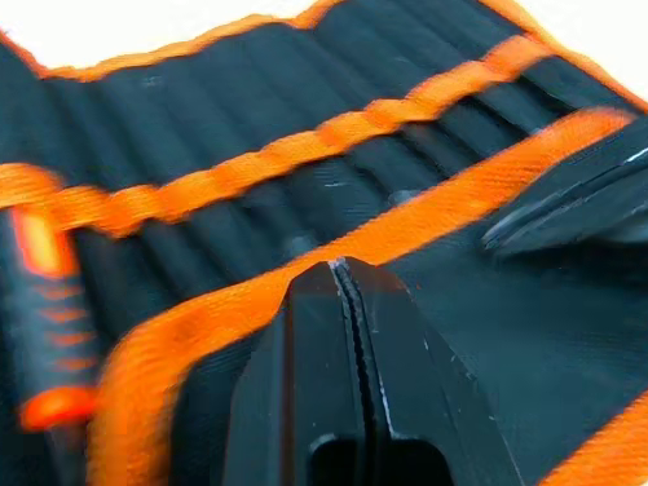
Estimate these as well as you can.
Camera distance of the surface at (x=605, y=69)? Roughly is fine. Say it as you would aloud.
Answer:
Sixteen centimetres
Estimate the distance from the camera to the surface at (x=430, y=463). Roughly is fine. Say it as you would aloud.
Answer:
Six centimetres
For my depth test, please say which of the surface at (x=640, y=131) and the surface at (x=159, y=482) is the farther object.
Answer:
The surface at (x=640, y=131)
Out of the surface at (x=542, y=179) and the surface at (x=34, y=376), which one is the farther away?
Answer:
The surface at (x=542, y=179)
is the surface at (x=512, y=353) closer than 5 centimetres to the camera
(Y/N)
Answer:
N
distance the surface at (x=430, y=463) and the surface at (x=640, y=131)
Roughly is fine. Say it as you would aloud.
Answer:
Nine centimetres
